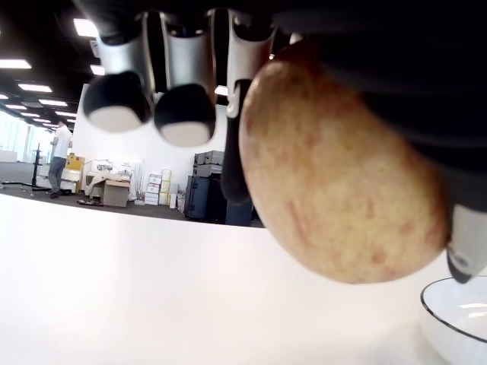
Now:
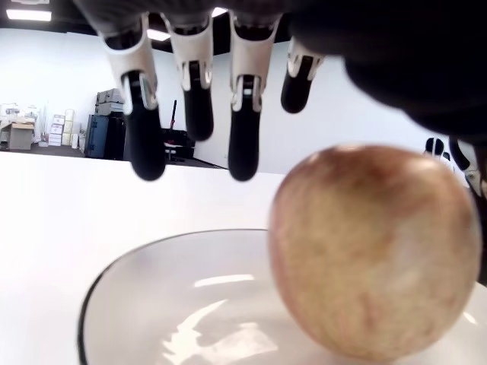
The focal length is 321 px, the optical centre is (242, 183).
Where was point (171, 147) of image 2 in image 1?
hidden
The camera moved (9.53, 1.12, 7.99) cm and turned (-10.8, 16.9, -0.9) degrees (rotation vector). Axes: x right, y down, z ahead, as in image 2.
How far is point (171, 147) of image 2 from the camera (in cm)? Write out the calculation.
Match in image 1: hidden, so can't triangulate
Estimated depth ≈ 574.4 cm
